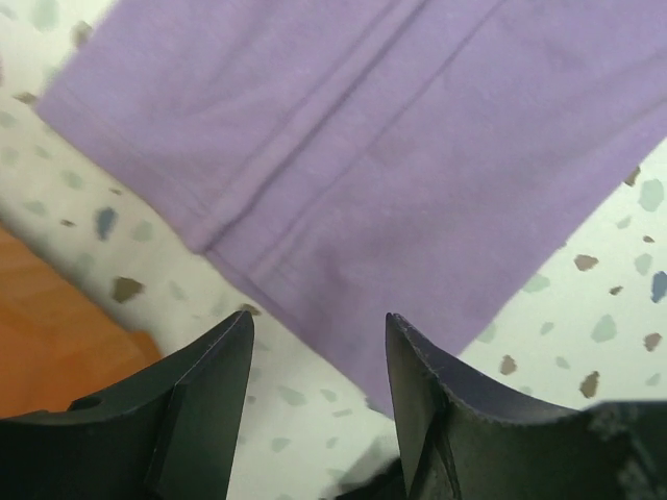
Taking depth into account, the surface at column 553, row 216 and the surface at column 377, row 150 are 0.095 m apart.
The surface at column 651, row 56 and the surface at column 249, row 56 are 0.194 m apart.
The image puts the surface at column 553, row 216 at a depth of 0.204 m.
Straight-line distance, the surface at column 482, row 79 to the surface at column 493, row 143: 0.031 m.
